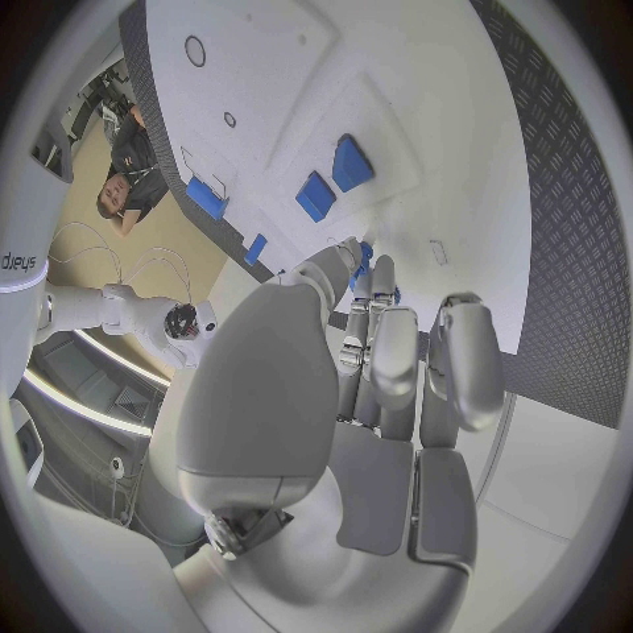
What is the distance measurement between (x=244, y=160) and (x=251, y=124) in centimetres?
5.1

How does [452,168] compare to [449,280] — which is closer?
[452,168]

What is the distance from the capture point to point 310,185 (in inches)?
4.24

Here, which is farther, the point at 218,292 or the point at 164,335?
the point at 218,292

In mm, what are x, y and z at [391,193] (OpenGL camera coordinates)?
(42, 59, -92)

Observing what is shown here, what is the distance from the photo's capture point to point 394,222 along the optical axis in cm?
11.4

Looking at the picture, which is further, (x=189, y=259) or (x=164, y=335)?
(x=189, y=259)

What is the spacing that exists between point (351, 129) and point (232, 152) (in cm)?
13.4

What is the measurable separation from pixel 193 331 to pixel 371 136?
0.353 meters

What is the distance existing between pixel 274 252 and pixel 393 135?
0.789 ft

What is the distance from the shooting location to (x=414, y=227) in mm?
108

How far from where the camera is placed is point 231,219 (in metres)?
0.290

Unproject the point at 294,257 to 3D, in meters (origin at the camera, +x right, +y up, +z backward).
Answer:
(-0.037, 0.072, -0.260)

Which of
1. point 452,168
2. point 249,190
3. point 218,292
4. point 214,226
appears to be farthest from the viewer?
point 218,292

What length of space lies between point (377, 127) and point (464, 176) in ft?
0.156

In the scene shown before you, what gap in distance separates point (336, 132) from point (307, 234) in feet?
0.383

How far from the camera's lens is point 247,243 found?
1.008 ft

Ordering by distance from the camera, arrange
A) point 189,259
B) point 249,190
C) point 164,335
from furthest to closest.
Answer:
1. point 189,259
2. point 164,335
3. point 249,190

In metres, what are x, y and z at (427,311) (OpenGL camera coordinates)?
(0.116, 0.006, -0.172)

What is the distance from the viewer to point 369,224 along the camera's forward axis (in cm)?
13.0

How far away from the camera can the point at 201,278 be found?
216.6cm

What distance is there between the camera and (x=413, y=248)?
0.123 m

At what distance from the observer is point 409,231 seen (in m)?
0.113
